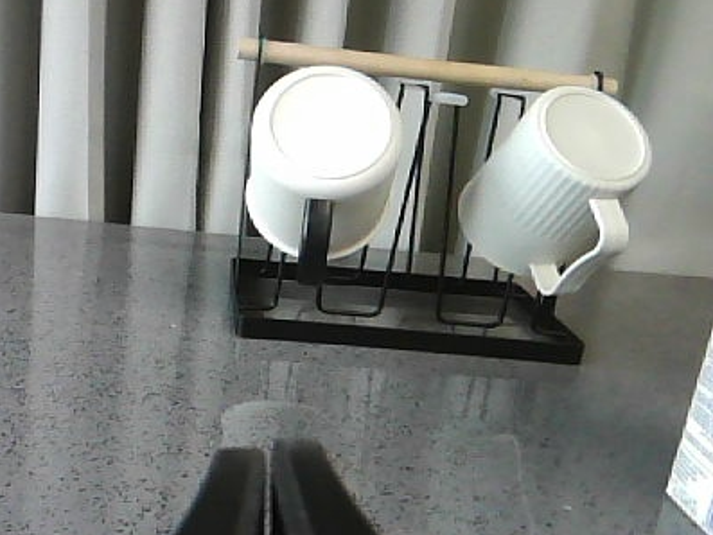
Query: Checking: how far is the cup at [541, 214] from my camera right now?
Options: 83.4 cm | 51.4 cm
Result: 51.4 cm
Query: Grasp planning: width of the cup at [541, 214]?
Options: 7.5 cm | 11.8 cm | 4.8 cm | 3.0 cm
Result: 11.8 cm
